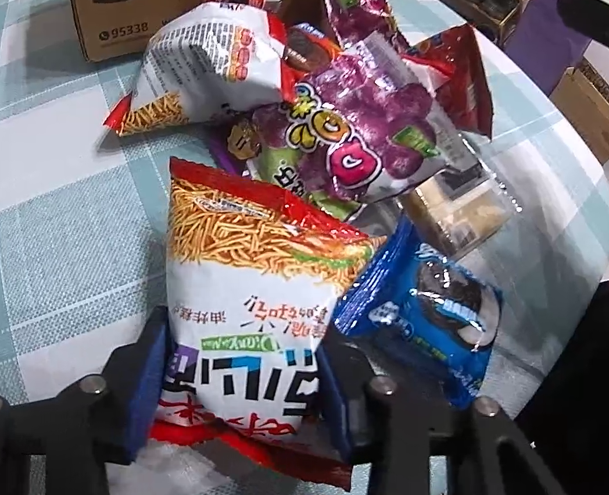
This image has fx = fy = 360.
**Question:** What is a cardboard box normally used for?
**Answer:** It is used for packing, storing or shipping things.

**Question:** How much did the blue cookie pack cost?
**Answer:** Can't tell from the photo.

**Question:** How far does the camera sit from the white-and-red noodle snack bag at (249,291)?
**Answer:** 3.9 inches

**Question:** how much further back is the purple grape candy bag at (359,116) compared to the blue cookie pack at (429,320)
**Answer:** 1.1 inches

**Question:** Out of the point at (376,350) and the point at (139,477), which one is the farther away?
**Answer:** the point at (376,350)

**Question:** Which one's further back, the point at (272,22) or the point at (236,325)?
**Answer:** the point at (272,22)

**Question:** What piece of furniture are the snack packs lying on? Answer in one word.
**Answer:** Table

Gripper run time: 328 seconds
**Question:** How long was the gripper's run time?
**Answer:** 328 seconds

